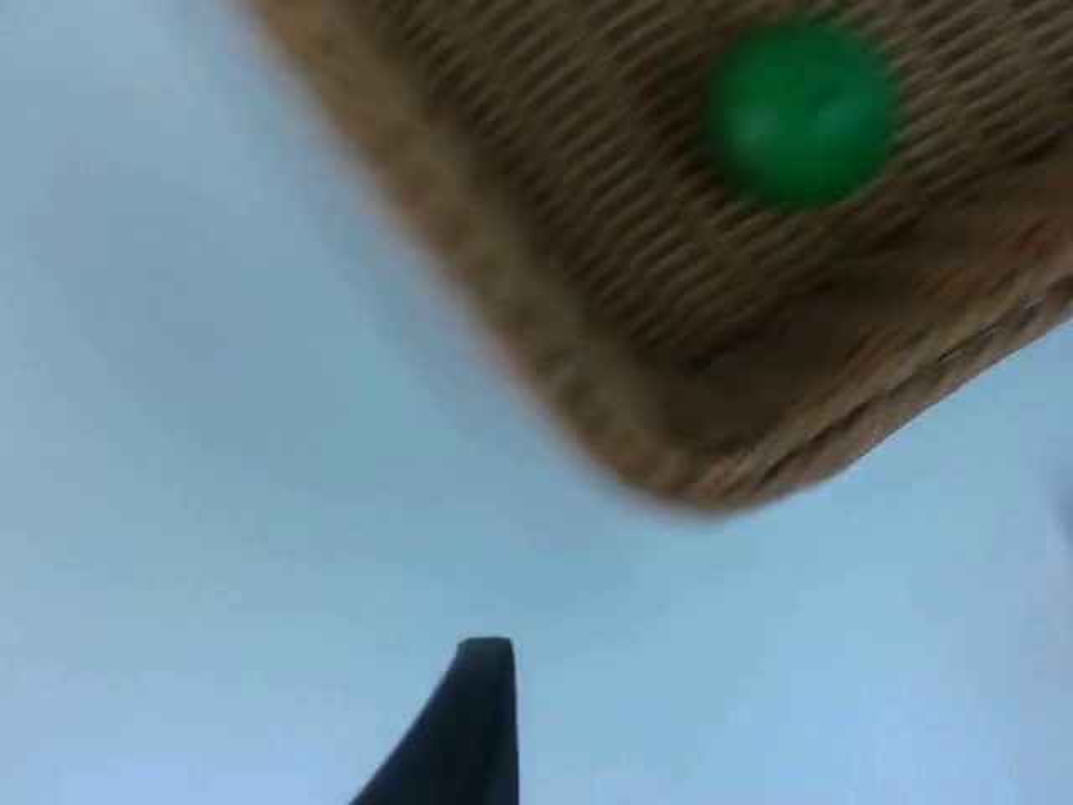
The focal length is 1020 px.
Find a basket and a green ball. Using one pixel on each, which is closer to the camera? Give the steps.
Basket: at (604, 384), depth: about 20.8 cm
Green ball: at (798, 109), depth: about 23.9 cm
Comparison: 20.8 < 23.9
Closer to the camera: basket
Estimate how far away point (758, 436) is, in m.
0.211
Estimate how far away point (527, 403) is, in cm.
27.3
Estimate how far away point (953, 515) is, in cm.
28.3
